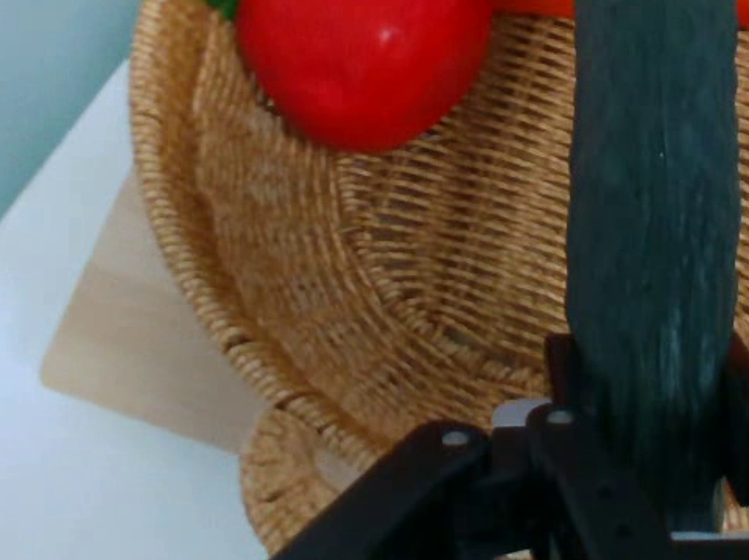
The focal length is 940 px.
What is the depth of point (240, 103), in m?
0.322
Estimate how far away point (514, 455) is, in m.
0.148
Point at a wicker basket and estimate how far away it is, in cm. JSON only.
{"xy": [382, 297], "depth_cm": 31.8}
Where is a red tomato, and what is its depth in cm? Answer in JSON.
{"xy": [366, 21], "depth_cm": 29.3}
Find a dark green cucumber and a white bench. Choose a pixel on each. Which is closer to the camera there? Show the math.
Dark green cucumber: pixel (656, 189), depth ~ 16.4 cm
White bench: pixel (89, 529), depth ~ 30.8 cm
Comparison: 16.4 < 30.8
Answer: dark green cucumber
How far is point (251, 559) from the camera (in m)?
0.304
